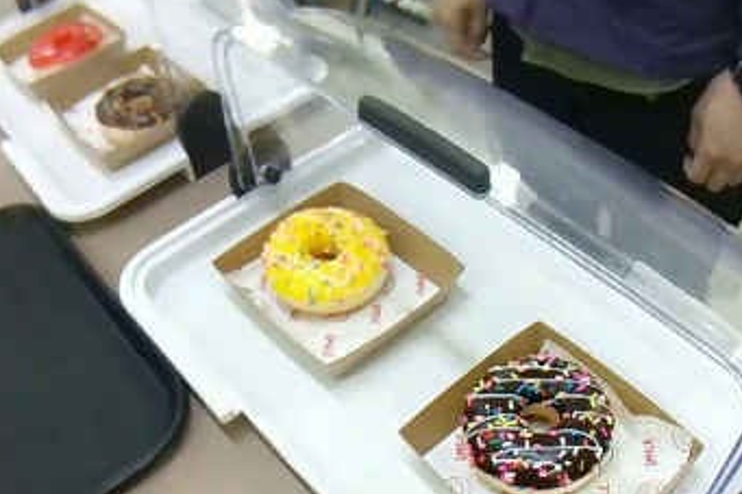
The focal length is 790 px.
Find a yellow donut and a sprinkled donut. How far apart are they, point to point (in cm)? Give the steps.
Yellow donut: pixel (327, 255), depth ≈ 57.4 cm
Sprinkled donut: pixel (521, 458), depth ≈ 45.3 cm
Gap across the image ≈ 17.7 cm
Depth gap = 57.4 - 45.3 = 12.1 cm
Total distance = √(gap across the image² + depth gap²) = √(17.7² + 12.1²) = 21.4 cm
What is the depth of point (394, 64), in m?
0.449
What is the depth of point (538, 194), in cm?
36.2
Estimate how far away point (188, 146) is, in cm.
65.4
